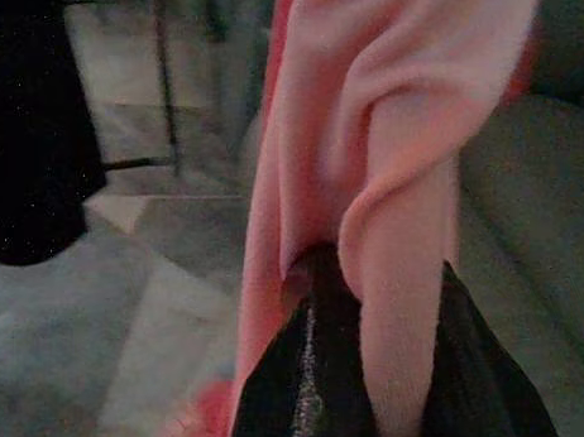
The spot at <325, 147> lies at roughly 3.1 in from the camera.
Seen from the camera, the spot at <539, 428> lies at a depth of 2.2 in.
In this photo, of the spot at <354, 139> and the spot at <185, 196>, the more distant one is the spot at <185, 196>.
